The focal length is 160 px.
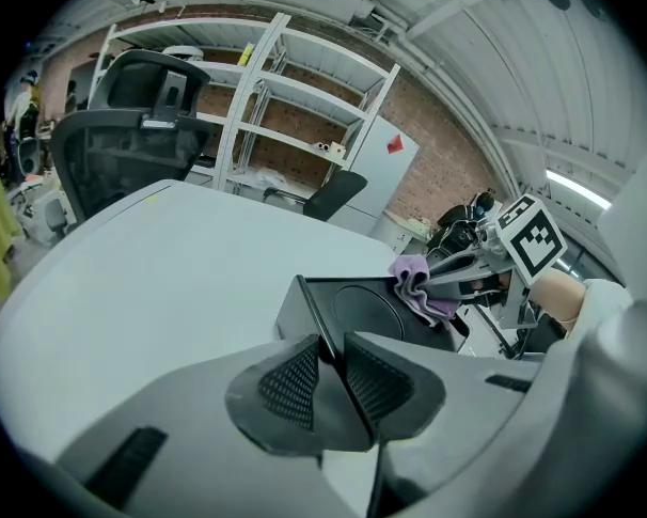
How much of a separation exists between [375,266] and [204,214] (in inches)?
17.38

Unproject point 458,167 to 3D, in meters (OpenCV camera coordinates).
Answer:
(2.147, -1.467, 1.876)

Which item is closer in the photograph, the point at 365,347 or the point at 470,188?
the point at 365,347

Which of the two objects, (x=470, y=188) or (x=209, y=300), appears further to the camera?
(x=470, y=188)

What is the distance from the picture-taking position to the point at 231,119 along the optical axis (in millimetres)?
875

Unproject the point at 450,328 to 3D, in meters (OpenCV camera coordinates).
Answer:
(0.182, 0.103, 0.187)

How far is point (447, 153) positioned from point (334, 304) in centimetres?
291.6

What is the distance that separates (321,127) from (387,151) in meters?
0.827

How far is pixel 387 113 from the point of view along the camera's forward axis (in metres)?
1.448

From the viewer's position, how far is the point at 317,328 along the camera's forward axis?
0.373 feet

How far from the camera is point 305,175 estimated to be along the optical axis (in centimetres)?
182.4

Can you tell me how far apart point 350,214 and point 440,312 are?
59.22 inches

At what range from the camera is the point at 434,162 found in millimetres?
1838

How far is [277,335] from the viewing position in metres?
0.182

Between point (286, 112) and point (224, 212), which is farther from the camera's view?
point (286, 112)

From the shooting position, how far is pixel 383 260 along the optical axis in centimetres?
50.0

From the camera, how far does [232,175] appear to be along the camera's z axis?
1156 millimetres

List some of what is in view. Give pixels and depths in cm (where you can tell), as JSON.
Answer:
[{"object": "brick wall", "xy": [436, 155], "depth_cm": 177.2}, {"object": "office chair", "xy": [132, 123]}]
